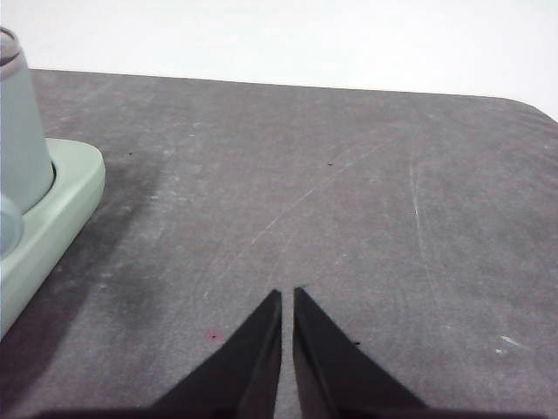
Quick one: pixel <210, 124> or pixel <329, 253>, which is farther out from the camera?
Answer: Pixel <210, 124>
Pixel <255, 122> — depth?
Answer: 538 millimeters
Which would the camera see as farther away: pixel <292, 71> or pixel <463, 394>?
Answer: Pixel <292, 71>
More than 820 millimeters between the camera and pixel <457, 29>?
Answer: No
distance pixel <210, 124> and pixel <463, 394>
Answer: 418 millimeters
